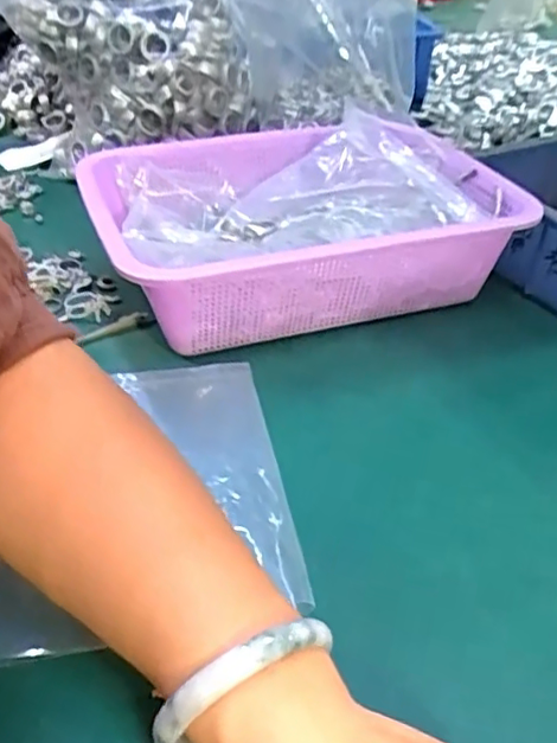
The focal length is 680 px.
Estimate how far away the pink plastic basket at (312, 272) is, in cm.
52.9
